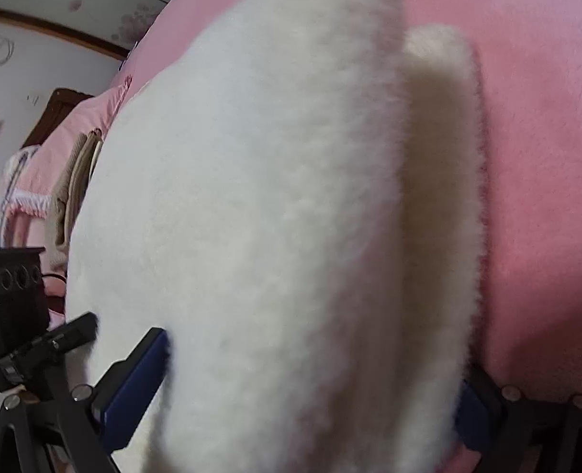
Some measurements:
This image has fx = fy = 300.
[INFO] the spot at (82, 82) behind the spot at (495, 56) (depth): 1.514 meters
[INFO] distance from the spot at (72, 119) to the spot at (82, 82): 1.195 meters
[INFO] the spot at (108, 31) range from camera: 1.573 meters
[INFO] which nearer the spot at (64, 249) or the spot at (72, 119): the spot at (64, 249)
